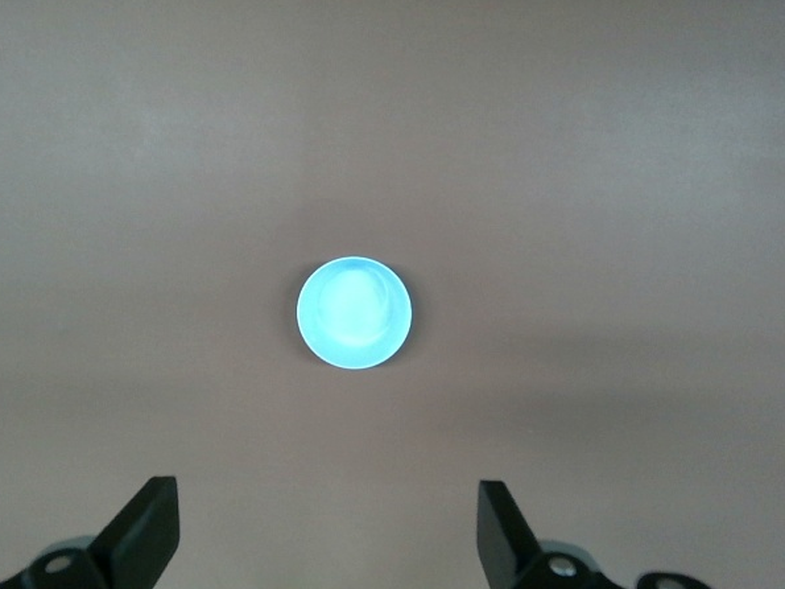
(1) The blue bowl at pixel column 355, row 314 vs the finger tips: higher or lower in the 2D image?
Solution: higher
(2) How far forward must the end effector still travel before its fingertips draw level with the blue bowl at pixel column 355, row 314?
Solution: 419 millimeters
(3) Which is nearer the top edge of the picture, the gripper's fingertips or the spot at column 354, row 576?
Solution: the gripper's fingertips
